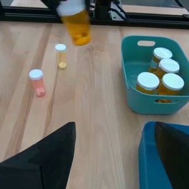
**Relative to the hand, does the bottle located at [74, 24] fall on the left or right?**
left

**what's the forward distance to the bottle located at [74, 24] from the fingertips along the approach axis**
approximately 8.5 in

